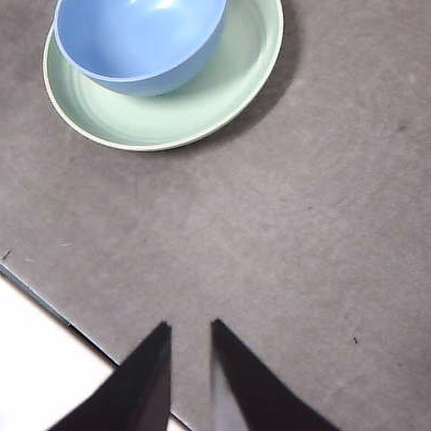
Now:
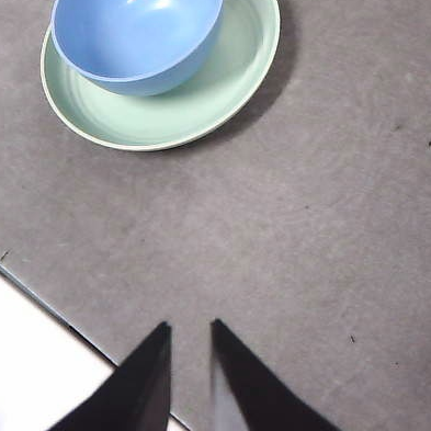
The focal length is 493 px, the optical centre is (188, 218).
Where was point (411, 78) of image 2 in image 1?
[415, 79]
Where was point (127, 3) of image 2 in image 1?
[130, 3]
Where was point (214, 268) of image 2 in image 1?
[216, 268]
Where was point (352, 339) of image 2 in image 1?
[355, 340]
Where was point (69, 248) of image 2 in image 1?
[71, 248]
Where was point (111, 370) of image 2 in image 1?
[112, 369]
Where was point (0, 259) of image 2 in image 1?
[2, 258]
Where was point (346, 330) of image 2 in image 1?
[348, 331]
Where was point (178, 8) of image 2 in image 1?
[181, 8]
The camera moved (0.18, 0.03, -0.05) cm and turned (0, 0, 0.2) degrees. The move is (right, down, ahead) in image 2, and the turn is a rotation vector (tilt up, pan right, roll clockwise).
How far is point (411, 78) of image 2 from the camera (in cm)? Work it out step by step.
Match in image 1: (415, 79)
Lens distortion: small
With the camera's turn undone = (415, 79) rotated by (0, 0, -0.2) degrees = (415, 78)
Disparity in x = 415 − 411 = 4 px, too small to triangulate
Depth by eye ≈ 36.3 cm
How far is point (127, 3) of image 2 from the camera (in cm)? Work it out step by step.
Match in image 1: (130, 3)
Lens distortion: small
With the camera's turn undone = (130, 3) rotated by (0, 0, -0.2) degrees = (129, 3)
Disparity in x = 129 − 127 = 2 px, too small to triangulate
Depth by eye ≈ 42.0 cm
